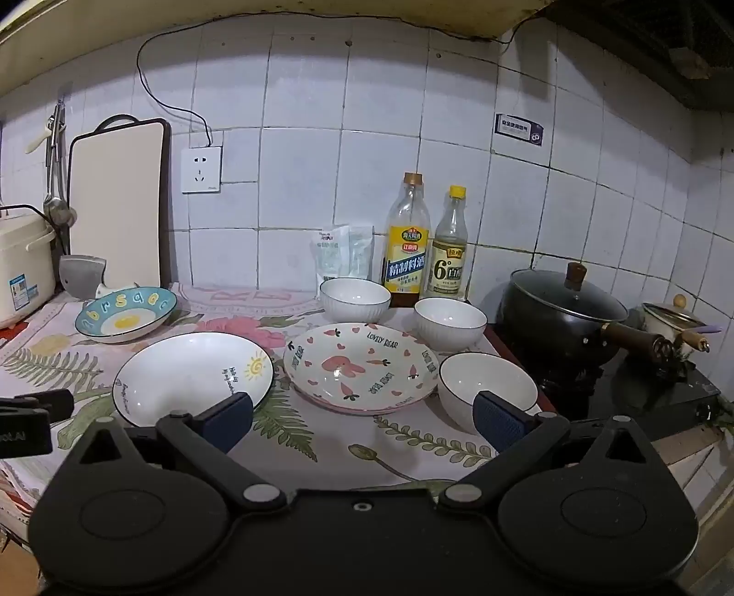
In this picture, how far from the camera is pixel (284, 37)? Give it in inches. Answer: Pixel (284, 37) sits about 18.6 in away.
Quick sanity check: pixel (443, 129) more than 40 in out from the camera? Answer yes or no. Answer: No.
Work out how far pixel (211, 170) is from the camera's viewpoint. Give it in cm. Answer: Its depth is about 57.3 cm.
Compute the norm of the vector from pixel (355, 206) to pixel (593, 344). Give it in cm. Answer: Just about 49.2 cm.
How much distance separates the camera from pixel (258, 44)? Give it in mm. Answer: 474 mm, roughly.
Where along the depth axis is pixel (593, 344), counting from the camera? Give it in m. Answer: Close to 0.448 m.
